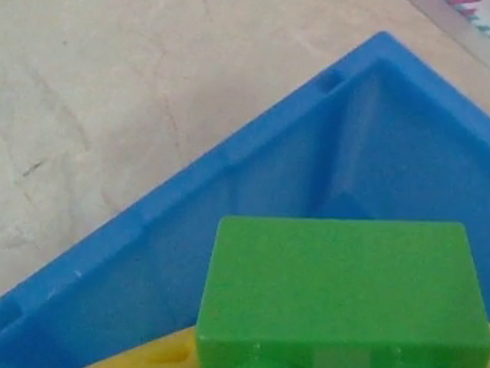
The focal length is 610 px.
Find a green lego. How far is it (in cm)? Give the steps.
Location: (343, 334)
Edge pixels: (198, 357), (489, 357)
Apparent size = 489 - 198 = 291 px
Physical size: about 3.1 cm
Depth = focal length * physical size / apparent size = 610 * 3.1 / 291 = 6.5 cm
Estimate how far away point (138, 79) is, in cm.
36.0
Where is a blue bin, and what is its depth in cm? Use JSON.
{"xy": [374, 141], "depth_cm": 28.0}
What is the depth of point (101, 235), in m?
0.191
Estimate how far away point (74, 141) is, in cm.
33.4
